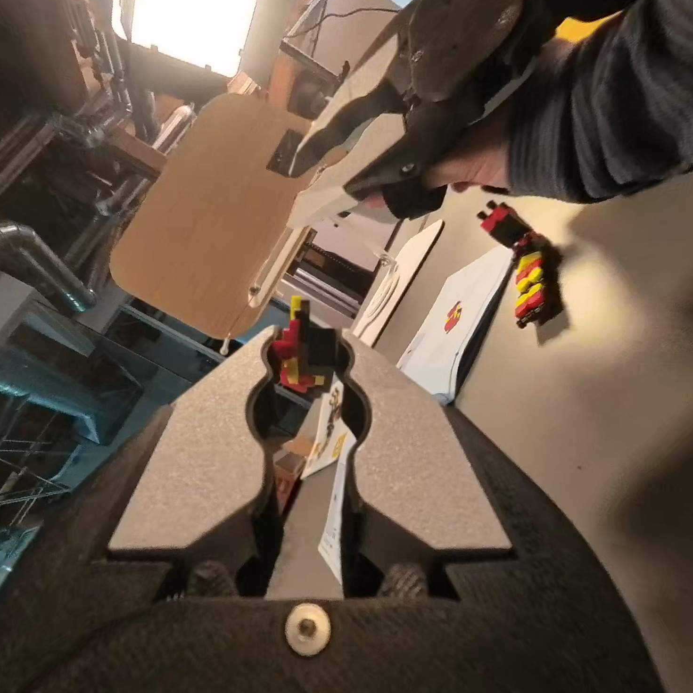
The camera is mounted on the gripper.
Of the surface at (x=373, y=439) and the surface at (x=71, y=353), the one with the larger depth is the surface at (x=71, y=353).
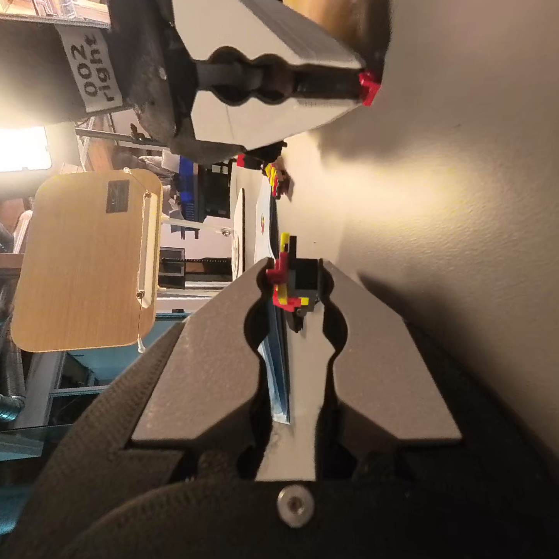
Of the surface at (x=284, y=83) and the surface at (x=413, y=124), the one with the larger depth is the surface at (x=284, y=83).
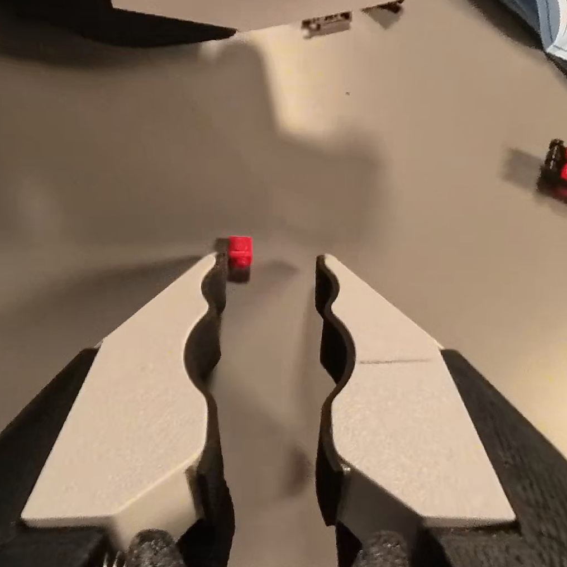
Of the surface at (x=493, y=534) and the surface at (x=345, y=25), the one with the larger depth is the surface at (x=345, y=25).
